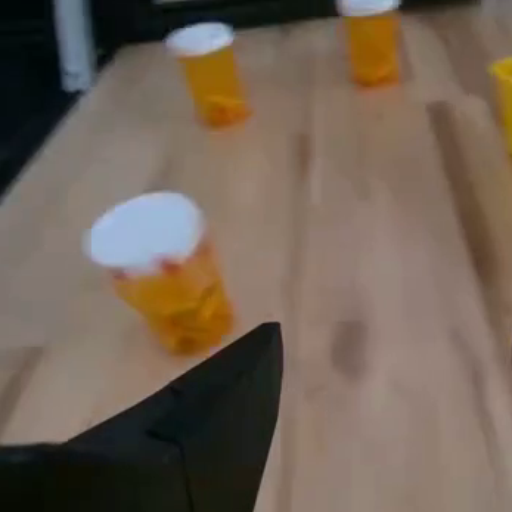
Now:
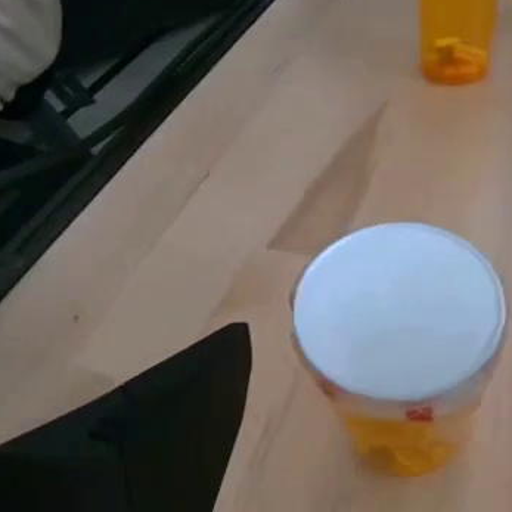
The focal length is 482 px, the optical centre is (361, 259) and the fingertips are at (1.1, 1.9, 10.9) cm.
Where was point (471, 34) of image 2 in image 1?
[227, 90]
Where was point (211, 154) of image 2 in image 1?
[51, 207]
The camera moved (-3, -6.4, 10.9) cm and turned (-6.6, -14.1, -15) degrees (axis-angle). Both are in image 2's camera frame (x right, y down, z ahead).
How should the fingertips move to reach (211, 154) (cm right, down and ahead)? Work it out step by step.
In image 1: (51, 207)
Lens distortion: small
Without the rotation = (51, 207) rotated by (6.6, 14.1, 15) degrees = (219, 101)
Shift in y = 101 - 154 = -53 px
Pixels from centre = 101 - 259 = -158 px
Depth = (focal length * move down - pixels from centre * move ahead) / shift = (482 * (-6.4) - (-158) * 10.9) / (-53) = (-3084.8 - (-1722.2)) / (-53) = -1362.6 / (-53) = 25.7 cm
Right of the camera = (x - centre x) * depth / focal length = (211 - 361) * 25.7 / 482 = -8.0 cm
Down from the camera = (y - centre y) * depth / focal length = (154 - 259) * 25.7 / 482 = -5.6 cm
Offset = (right, down, depth) - fingertips = (-8.0, -5.6, 25.7) - (1.1, 1.9, 10.9) = (-9.1, -7.5, 14.8) cm
Between the fingers? no
